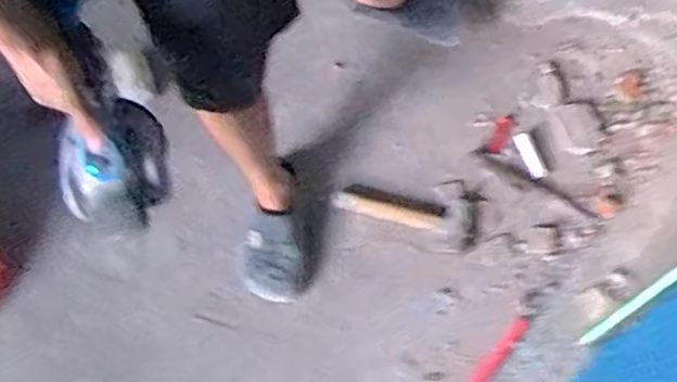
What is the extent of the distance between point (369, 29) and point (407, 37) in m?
0.071

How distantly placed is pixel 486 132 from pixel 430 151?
104 millimetres

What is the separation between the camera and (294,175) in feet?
3.660

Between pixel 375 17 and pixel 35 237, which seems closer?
pixel 35 237

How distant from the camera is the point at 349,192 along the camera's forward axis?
112.6 cm

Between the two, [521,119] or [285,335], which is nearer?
[285,335]

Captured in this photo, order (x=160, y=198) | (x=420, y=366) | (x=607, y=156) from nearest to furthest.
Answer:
(x=160, y=198) < (x=420, y=366) < (x=607, y=156)

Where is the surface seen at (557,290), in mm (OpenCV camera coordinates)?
(340, 154, 1037)

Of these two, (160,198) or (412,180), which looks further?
(412,180)

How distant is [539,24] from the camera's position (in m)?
1.248

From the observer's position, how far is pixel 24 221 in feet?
3.603

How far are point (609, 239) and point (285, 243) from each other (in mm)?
513

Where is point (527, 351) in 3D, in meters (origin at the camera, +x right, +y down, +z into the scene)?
(0.286, 0.242, 1.008)

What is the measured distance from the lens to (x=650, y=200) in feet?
3.558

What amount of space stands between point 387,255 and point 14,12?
0.694 m

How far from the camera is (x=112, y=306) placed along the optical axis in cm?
108.6

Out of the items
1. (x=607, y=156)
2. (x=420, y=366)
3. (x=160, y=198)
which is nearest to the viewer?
(x=160, y=198)

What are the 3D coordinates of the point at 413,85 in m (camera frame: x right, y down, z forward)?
(0.137, -0.192, 1.209)

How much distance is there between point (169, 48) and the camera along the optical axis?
0.724 metres

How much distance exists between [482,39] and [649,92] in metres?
0.306

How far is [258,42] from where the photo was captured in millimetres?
772

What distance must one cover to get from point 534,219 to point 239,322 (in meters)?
0.504

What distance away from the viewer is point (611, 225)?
3.510 ft
